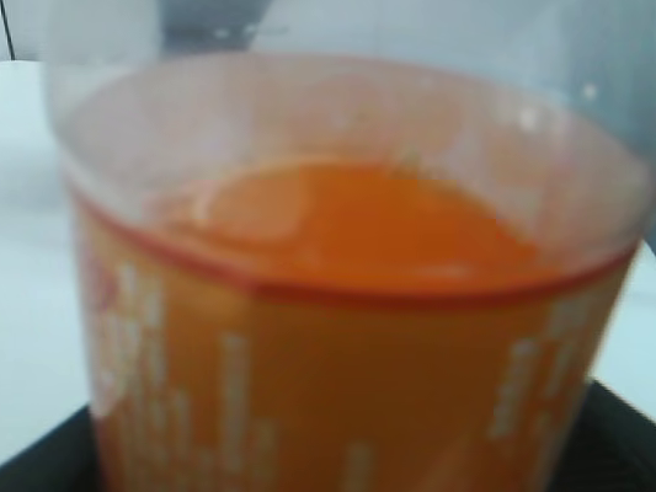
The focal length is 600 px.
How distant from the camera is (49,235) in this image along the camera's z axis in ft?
1.231

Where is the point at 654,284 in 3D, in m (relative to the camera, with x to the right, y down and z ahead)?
(0.184, 0.022, 0.343)

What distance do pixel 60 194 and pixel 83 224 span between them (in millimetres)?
64

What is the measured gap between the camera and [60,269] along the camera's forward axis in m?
0.347

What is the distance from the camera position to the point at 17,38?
661 mm

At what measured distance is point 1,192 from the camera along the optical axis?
41.8 cm

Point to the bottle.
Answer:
[351,300]

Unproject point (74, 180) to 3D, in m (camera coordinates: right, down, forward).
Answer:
(-0.168, -0.044, 0.404)

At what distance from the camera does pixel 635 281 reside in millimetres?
346

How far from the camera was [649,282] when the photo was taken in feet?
1.132

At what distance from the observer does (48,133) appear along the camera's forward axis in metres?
0.501

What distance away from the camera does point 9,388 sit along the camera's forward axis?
0.900 ft

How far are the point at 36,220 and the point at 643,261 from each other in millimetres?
375
